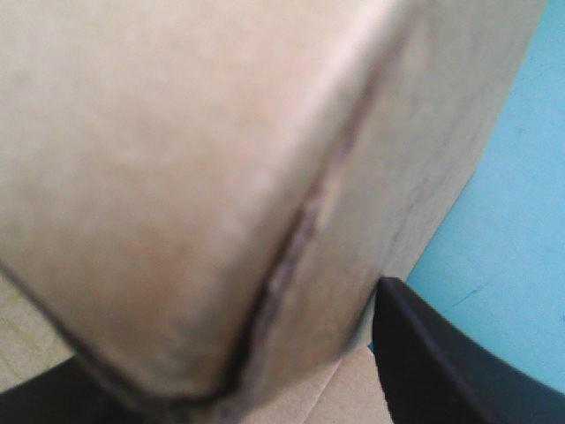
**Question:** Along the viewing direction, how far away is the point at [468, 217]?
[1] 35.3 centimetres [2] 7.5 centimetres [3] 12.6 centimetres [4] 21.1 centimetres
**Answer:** [4] 21.1 centimetres

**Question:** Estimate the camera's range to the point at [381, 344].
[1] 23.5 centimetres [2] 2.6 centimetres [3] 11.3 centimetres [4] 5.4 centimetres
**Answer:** [3] 11.3 centimetres

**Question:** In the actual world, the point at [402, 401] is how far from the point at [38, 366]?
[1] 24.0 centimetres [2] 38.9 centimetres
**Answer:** [1] 24.0 centimetres

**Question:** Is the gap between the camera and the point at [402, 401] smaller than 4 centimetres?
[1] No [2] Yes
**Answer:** [1] No

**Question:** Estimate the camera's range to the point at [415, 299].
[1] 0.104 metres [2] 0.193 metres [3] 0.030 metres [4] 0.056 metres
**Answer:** [1] 0.104 metres

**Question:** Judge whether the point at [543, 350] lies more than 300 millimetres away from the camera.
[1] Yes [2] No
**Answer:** [2] No

